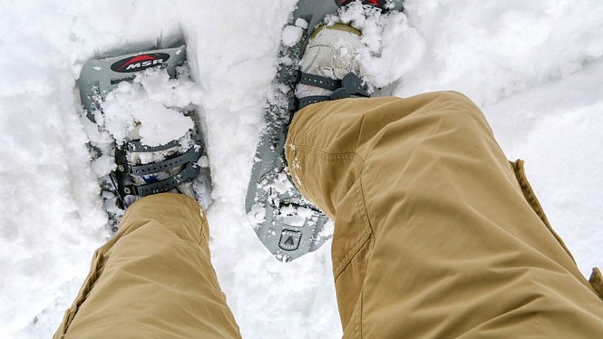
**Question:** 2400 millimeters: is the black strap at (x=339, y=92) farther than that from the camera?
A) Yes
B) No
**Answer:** B)

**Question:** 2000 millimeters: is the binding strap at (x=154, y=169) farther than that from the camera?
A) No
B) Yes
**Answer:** A)

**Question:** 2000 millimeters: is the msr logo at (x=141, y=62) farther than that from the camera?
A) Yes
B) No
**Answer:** B)

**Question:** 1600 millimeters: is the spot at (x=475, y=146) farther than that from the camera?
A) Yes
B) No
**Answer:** B)

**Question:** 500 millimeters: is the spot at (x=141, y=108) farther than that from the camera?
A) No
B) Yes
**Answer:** B)

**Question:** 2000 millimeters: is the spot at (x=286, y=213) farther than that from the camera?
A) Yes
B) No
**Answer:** B)

